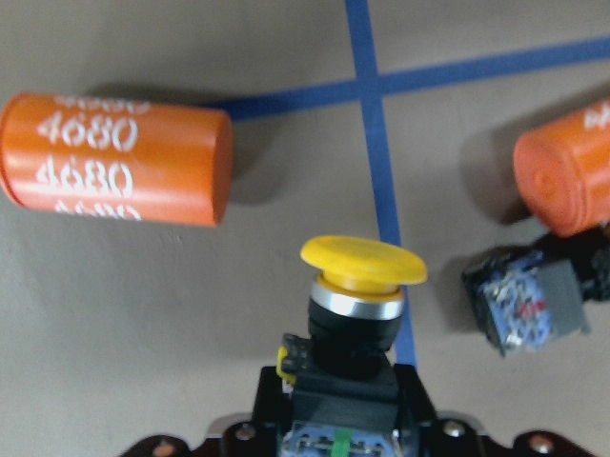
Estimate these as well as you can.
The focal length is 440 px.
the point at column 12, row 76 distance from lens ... 7.8 inches.
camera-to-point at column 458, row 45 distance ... 7.9 inches.
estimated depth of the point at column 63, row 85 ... 7.9 inches.
